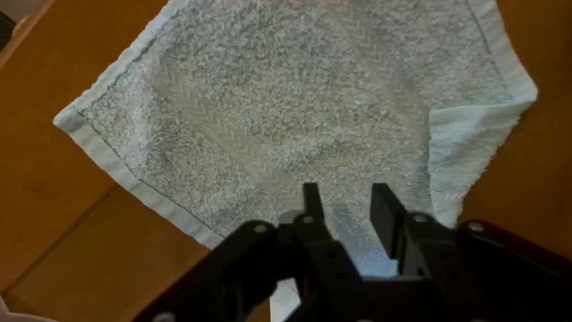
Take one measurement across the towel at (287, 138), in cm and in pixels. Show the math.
Actual span ~ 26.5 cm
Edges: (72, 138), (506, 138)
Span in pixels = 506 - 72 = 434 px
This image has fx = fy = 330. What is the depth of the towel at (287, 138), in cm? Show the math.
Depth = focal length * actual span / span in pixels = 330 * 26.5 / 434 = 20.1 cm
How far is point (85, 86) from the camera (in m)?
0.178
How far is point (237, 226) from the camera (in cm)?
22.7
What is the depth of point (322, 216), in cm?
13.6
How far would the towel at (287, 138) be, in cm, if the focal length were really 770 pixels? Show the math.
Depth = focal length * actual span / span in pixels = 770 * 26.5 / 434 = 47.0 cm
